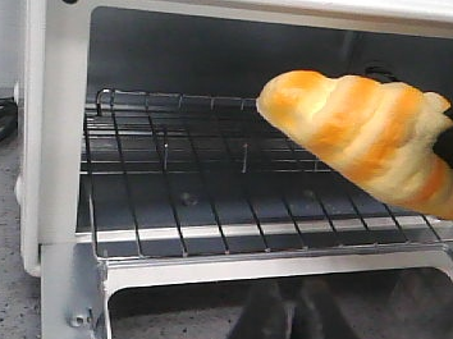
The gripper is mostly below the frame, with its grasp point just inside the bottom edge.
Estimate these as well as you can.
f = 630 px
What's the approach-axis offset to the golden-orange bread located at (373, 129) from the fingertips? 19.0 cm.
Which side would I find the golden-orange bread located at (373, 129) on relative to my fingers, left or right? Right.
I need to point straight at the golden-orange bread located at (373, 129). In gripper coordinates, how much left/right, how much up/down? Right 4.2 cm, down 2.6 cm.
